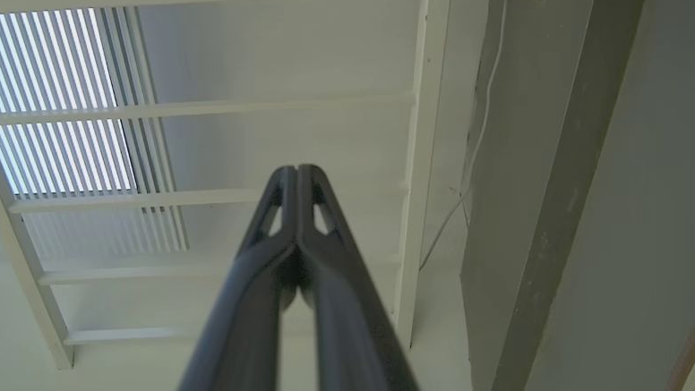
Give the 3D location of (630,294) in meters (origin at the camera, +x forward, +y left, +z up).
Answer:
(0.724, -0.414, -0.144)

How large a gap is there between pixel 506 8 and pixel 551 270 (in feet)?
1.588

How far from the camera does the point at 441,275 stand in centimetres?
119.6

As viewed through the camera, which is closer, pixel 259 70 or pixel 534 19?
pixel 534 19

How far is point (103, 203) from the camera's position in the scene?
0.919 meters

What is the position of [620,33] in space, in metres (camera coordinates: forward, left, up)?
(0.627, -0.372, 0.223)

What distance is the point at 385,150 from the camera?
1125mm

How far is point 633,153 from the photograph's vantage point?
2.218ft

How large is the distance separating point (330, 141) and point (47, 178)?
68.4 centimetres

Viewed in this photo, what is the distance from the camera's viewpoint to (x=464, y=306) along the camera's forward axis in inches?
46.69

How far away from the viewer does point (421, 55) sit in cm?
74.7

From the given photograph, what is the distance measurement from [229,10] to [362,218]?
0.613 metres

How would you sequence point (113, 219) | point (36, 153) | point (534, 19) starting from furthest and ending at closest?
point (113, 219) > point (36, 153) > point (534, 19)

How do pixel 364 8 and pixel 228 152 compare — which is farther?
pixel 228 152

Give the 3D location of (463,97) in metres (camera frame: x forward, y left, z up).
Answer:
(1.034, -0.265, 0.225)

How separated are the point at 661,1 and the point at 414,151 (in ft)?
1.360

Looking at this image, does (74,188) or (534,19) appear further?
(74,188)

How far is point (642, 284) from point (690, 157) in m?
0.205

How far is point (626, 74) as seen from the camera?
0.663m

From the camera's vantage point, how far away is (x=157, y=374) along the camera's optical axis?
3.706 feet

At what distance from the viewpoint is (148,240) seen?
109.7cm

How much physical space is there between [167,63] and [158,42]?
0.051 m

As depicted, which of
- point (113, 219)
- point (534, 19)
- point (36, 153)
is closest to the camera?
point (534, 19)
